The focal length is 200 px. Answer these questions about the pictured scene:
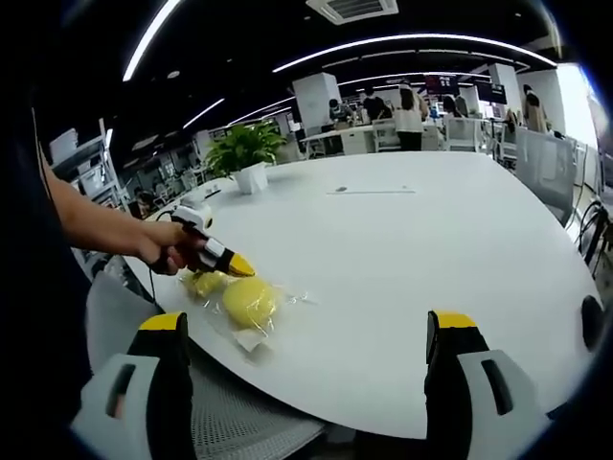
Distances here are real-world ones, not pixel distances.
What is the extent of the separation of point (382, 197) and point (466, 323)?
50.4 centimetres

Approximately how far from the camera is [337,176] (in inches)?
31.85

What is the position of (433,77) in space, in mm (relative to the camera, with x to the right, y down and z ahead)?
(1884, -2235, 1954)

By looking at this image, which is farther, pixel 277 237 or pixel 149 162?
pixel 149 162

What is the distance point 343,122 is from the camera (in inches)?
151.12

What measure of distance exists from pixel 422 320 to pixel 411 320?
16 mm

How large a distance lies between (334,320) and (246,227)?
427 millimetres

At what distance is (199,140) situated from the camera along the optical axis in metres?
5.378

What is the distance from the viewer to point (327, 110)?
16.078 feet

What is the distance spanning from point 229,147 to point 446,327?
0.904 meters

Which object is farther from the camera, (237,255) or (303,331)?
(237,255)

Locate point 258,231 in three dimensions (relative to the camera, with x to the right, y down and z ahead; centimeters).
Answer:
(-13.7, 1.5, 54.7)

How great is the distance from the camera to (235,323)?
0.278 m

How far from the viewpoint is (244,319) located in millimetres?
258

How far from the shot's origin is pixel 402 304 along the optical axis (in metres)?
0.239

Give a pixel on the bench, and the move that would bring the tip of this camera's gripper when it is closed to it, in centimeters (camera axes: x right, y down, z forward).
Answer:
(402, 248), offset (16.1, -1.4, 21.0)

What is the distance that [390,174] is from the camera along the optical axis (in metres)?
0.691

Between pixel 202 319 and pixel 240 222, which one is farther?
pixel 240 222
